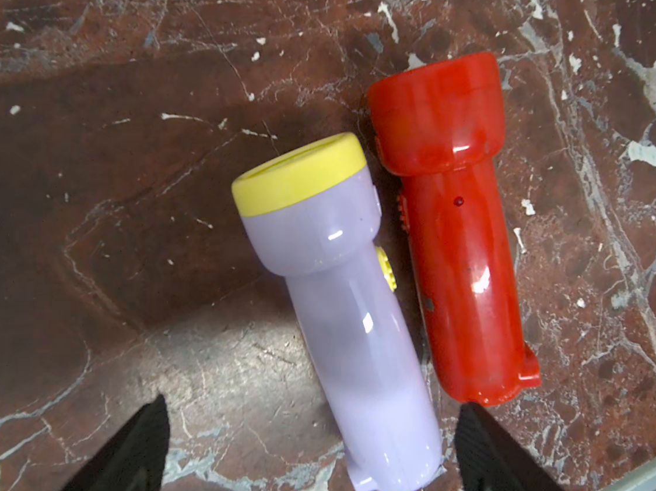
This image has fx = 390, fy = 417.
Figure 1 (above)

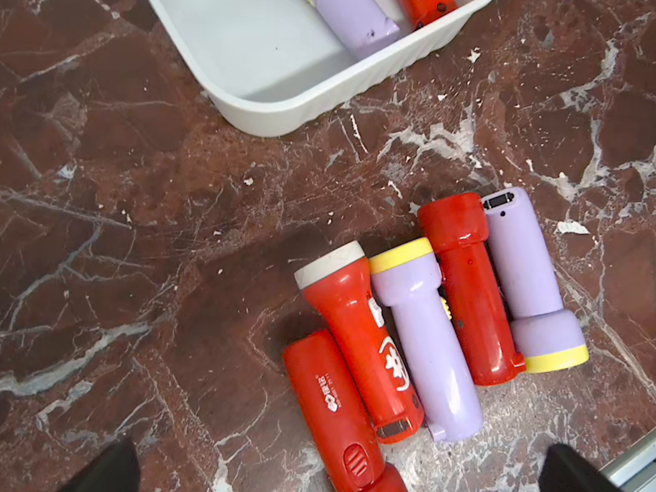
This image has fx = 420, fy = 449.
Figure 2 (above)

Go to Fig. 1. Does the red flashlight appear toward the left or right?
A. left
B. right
B. right
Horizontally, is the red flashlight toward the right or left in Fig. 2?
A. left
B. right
B. right
